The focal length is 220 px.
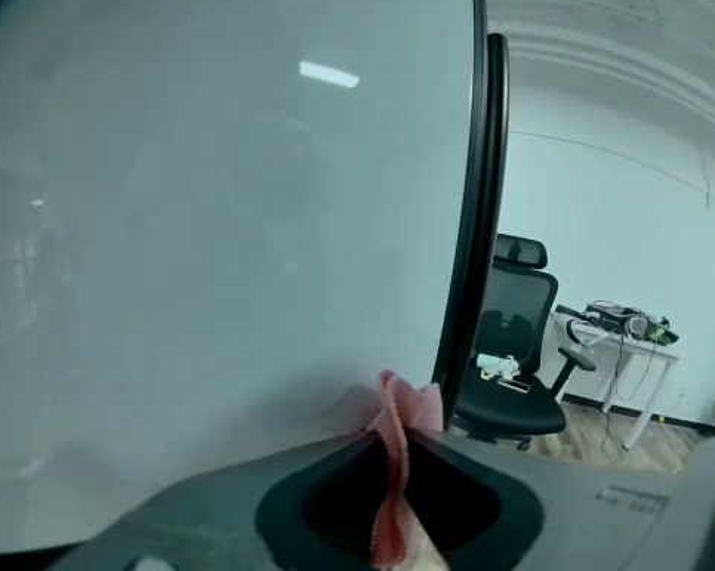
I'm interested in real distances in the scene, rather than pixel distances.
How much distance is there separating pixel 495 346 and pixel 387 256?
1.207 meters

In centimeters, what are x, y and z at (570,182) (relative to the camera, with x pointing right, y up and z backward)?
(145.8, 78.9, -112.4)

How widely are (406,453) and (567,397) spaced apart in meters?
2.001

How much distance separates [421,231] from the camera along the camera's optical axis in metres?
0.112

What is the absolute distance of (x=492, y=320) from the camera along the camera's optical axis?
1038mm

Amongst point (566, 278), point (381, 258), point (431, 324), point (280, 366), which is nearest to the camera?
point (280, 366)

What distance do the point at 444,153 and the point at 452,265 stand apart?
0.068 m

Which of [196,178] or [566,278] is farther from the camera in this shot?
[566,278]

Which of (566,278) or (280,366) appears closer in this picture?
(280,366)

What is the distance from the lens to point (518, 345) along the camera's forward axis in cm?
98.0

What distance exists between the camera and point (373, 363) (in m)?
0.106

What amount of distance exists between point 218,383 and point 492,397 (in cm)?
99.8

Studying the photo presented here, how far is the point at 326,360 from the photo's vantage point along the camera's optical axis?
0.089 metres

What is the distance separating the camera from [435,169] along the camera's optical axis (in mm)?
111

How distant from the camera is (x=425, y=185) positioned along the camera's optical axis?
0.357ft

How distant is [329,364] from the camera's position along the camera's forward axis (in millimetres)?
90

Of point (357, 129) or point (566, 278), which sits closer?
point (357, 129)

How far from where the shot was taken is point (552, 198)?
47.12 inches

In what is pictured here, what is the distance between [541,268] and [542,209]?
575 millimetres

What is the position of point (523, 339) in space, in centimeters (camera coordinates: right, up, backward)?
(87.9, -27.1, -97.7)

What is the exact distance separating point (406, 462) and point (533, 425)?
89.6cm

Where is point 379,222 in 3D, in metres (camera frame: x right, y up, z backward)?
(0.009, 0.027, -0.095)

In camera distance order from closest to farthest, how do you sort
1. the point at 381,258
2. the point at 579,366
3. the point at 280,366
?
the point at 280,366 → the point at 381,258 → the point at 579,366
